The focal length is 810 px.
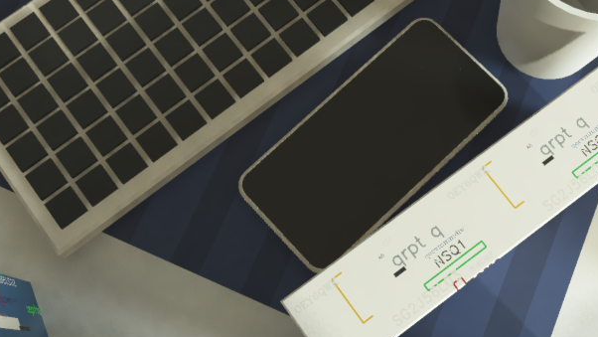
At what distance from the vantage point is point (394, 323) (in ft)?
1.063

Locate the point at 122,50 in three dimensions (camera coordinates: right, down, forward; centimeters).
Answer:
(-9.6, -6.4, 44.3)

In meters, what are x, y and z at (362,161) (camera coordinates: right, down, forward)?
(0.033, -0.004, 0.430)

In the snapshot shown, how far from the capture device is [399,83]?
440 mm

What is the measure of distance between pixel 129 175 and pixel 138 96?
0.141 feet

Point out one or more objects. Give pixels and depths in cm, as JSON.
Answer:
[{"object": "phone", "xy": [373, 143], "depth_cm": 43.2}, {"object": "keyboard", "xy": [193, 36], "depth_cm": 44.3}, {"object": "box", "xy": [476, 216], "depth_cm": 33.2}]

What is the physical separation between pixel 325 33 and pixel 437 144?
0.085m

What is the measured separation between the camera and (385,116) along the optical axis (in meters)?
0.435

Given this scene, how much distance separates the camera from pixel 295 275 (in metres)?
0.426

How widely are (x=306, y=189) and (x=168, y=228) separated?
7.6cm

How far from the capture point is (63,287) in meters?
0.432

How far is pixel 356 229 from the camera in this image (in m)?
0.422

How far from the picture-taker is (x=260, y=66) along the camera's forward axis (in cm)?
43.7

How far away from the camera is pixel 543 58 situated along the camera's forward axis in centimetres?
40.9
